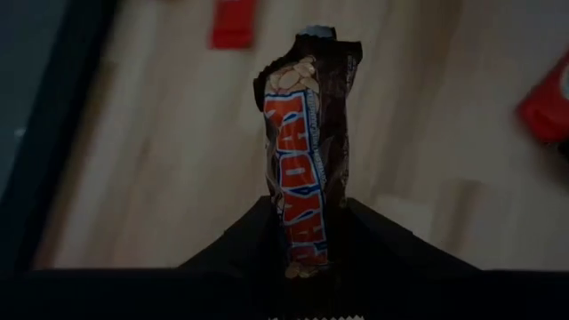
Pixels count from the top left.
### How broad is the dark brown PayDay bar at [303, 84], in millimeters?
25 mm

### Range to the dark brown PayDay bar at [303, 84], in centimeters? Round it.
8 cm

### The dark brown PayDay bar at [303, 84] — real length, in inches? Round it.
3 in

